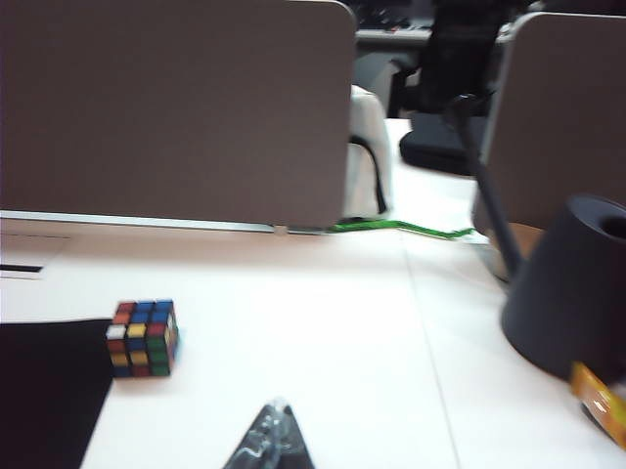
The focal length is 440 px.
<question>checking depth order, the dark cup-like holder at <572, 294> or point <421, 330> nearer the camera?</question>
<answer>the dark cup-like holder at <572, 294></answer>
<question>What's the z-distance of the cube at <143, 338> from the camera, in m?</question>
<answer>0.442 m</answer>
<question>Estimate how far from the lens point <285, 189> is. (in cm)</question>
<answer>68.5 cm</answer>
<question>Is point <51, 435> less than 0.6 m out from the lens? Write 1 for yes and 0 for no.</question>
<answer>1</answer>
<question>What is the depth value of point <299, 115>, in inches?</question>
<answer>24.6 in</answer>
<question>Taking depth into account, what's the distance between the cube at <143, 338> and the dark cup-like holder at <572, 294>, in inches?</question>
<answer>17.2 in</answer>
